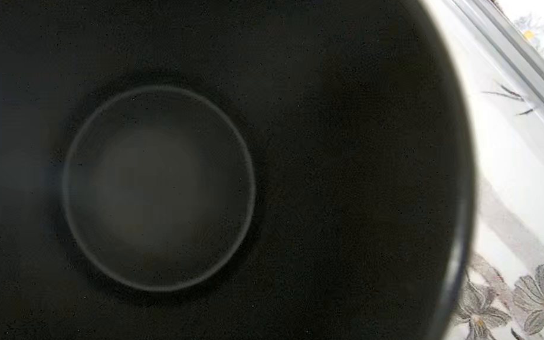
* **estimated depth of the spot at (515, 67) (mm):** 782
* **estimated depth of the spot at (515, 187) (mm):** 761
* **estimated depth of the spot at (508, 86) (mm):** 787
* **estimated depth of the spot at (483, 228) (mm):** 746
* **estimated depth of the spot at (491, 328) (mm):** 716
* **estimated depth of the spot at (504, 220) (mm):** 750
